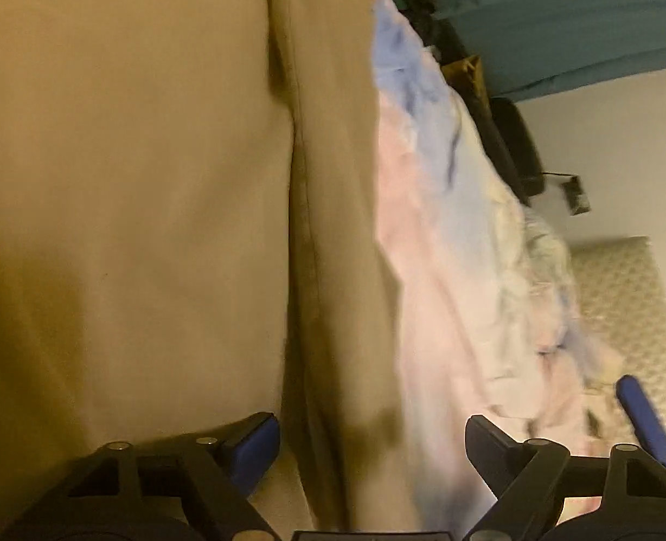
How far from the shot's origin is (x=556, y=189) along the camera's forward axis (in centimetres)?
163.4

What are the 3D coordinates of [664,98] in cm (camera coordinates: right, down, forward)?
(153.4, -92.4, 135.7)

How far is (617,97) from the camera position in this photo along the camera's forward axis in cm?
149.9

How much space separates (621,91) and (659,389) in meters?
1.405

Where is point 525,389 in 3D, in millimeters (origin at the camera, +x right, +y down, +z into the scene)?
(310, 185, 586)

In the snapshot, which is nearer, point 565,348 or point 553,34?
point 565,348

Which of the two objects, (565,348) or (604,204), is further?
(604,204)

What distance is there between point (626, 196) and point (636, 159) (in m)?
0.200

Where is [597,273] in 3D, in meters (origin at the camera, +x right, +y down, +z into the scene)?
(1.040, -0.024, 1.381)

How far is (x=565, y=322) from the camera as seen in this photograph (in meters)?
0.865

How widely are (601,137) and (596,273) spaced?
68.4 centimetres

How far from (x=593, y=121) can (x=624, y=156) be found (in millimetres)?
233

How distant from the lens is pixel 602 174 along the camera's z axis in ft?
4.947

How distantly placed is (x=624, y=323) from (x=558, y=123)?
1.001 metres

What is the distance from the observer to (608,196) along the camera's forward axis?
147.8 centimetres

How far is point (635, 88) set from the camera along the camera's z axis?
144.9 centimetres

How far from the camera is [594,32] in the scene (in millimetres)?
1332

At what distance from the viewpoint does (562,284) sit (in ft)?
3.215

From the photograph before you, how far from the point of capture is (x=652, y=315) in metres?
1.212

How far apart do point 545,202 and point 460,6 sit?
37.31 inches

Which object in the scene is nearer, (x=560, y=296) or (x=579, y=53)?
(x=560, y=296)
